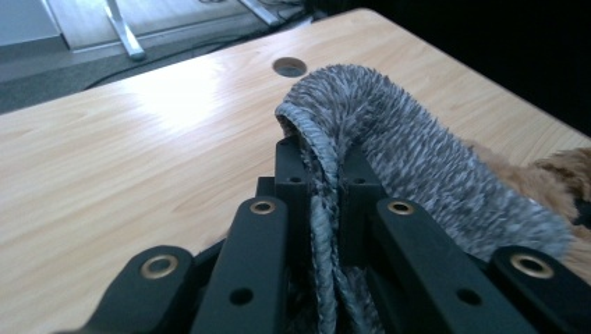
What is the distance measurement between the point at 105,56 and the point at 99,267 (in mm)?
1499

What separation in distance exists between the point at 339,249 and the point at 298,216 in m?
0.016

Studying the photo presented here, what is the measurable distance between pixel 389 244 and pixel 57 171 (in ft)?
1.087

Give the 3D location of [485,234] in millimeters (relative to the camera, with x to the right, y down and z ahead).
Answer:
(90, 32, 142)

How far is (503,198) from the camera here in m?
0.145

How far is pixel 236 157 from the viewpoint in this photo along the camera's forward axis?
0.318 metres

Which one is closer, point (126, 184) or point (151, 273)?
point (151, 273)

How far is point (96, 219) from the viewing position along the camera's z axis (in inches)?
10.29

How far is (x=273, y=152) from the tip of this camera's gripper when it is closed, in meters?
0.222

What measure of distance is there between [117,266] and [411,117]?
9.50 inches

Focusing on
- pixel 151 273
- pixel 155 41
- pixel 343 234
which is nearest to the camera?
pixel 151 273

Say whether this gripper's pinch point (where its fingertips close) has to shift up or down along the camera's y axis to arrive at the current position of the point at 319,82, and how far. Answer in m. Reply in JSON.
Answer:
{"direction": "up", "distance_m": 0.028}

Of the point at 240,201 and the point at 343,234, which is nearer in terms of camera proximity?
the point at 343,234

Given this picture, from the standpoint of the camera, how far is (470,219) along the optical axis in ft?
0.478

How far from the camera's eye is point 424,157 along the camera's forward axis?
0.480 feet

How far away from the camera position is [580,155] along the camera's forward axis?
0.760 feet

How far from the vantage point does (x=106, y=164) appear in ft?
0.975

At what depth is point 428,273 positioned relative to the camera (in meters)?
0.056

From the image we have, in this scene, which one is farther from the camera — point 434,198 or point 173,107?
point 173,107

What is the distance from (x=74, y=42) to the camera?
1436 mm

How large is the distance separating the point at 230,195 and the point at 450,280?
252 mm

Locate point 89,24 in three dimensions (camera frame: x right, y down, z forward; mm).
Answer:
(-1056, -735, 1540)

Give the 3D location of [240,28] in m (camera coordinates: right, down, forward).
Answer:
(-0.303, -0.763, 1.656)

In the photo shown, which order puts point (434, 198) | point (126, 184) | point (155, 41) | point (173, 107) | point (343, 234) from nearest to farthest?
point (343, 234) → point (434, 198) → point (126, 184) → point (173, 107) → point (155, 41)

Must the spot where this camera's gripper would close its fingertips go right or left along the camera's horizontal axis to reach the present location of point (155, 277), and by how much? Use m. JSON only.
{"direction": "left", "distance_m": 0.032}

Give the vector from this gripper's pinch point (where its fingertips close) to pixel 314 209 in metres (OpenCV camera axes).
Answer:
(0.001, 0.017, -0.019)

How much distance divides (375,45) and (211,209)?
379mm
